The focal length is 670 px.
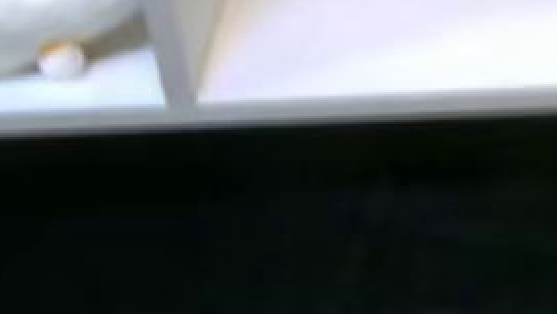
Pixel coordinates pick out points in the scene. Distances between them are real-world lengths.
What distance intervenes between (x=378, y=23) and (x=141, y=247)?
0.573 ft

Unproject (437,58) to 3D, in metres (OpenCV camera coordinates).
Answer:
(0.078, -0.049, 0.322)

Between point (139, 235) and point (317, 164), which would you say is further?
point (317, 164)

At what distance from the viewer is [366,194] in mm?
376

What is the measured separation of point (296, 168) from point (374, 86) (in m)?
0.103

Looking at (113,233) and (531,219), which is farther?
(113,233)

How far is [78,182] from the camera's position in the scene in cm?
41.2

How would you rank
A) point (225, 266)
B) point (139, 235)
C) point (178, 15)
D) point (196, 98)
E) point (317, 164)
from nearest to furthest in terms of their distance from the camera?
point (178, 15)
point (196, 98)
point (225, 266)
point (139, 235)
point (317, 164)

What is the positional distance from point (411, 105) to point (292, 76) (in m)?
0.059

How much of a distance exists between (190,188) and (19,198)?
0.338 feet

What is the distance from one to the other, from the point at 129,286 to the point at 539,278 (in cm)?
20.4

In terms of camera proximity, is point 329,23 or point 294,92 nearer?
point 294,92

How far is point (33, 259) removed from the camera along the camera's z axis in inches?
14.51

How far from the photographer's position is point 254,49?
0.346 m

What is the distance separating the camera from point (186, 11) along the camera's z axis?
30.7 cm

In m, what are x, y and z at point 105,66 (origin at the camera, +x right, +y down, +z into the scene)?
(-0.088, -0.047, 0.347)

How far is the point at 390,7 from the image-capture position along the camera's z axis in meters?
0.367

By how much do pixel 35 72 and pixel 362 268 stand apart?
194 millimetres

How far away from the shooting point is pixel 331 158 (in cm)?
40.2

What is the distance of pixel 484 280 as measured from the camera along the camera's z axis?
0.324 meters

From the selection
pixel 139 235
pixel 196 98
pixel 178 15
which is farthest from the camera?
pixel 139 235

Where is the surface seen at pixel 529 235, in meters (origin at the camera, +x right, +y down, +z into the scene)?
(0.131, 0.041, 0.342)

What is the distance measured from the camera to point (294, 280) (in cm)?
33.7
